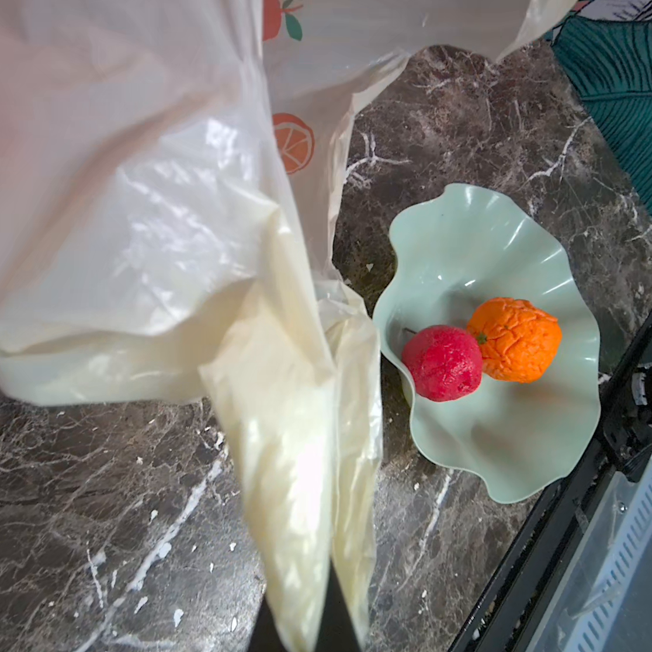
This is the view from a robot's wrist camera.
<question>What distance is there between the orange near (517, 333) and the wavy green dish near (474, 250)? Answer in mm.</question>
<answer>83 mm</answer>
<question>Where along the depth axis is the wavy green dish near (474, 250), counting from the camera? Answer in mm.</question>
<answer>That's 352 mm.</answer>
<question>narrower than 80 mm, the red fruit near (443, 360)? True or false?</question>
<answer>True</answer>
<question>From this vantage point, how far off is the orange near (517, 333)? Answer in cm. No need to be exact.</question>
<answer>Roughly 31 cm from the viewpoint.</answer>
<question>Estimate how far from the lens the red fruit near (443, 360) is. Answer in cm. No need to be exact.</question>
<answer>Roughly 28 cm.</answer>
